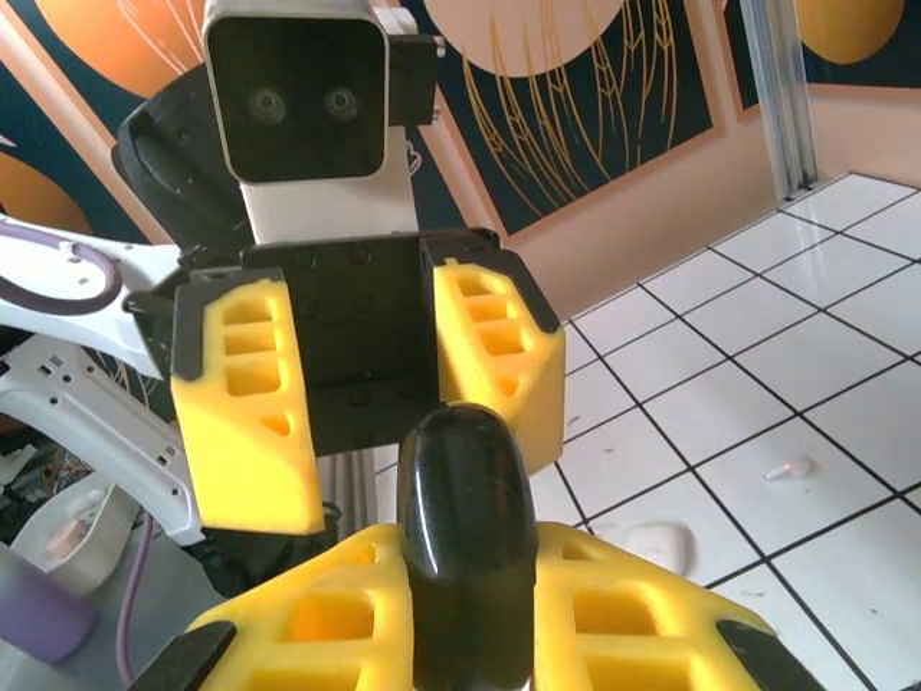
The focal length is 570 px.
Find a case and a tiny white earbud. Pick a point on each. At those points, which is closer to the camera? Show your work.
Case: at (458, 475), depth: about 8.0 cm
Tiny white earbud: at (790, 468), depth: about 43.8 cm
Compare the depths: 8.0 < 43.8
Closer: case
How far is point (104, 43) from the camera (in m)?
0.594
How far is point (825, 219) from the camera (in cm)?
66.6
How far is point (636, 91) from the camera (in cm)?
71.3
